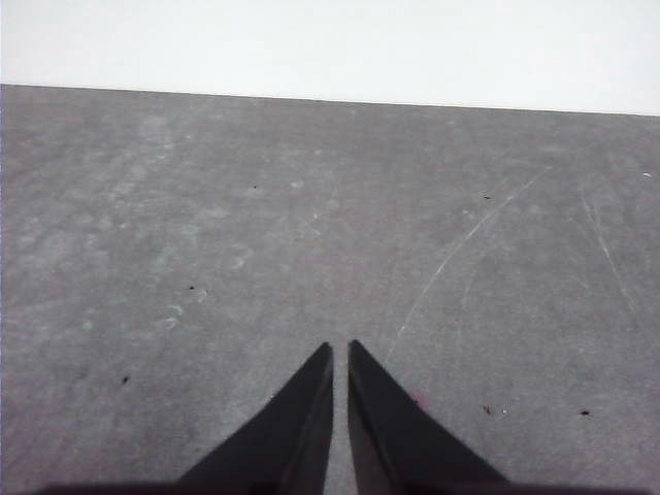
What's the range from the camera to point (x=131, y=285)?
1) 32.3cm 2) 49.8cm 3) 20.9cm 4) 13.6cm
1) 32.3cm
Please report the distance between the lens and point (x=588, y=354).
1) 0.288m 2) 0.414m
1) 0.288m
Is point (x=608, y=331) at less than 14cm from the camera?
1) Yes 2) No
2) No
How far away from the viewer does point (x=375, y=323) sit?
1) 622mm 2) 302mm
2) 302mm
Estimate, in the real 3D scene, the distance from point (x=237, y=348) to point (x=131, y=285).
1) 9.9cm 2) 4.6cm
1) 9.9cm
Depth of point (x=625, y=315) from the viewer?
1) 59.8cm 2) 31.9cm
2) 31.9cm
